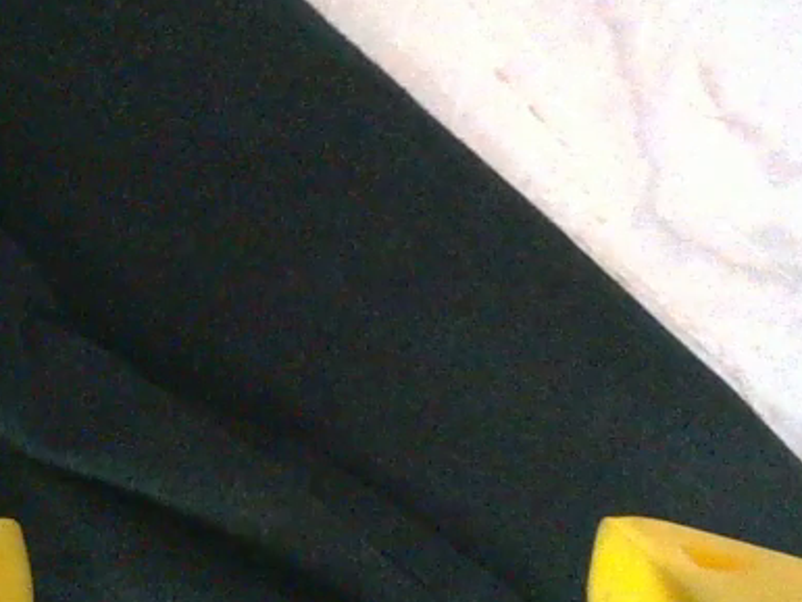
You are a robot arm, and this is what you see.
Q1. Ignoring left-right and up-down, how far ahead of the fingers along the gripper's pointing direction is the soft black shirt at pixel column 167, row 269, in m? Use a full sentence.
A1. The approach depth from the fingertips to the soft black shirt at pixel column 167, row 269 is about 0.053 m.

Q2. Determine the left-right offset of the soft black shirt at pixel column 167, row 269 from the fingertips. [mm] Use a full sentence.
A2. Taken left-right from the claw, the soft black shirt at pixel column 167, row 269 is located 23 mm to the left.

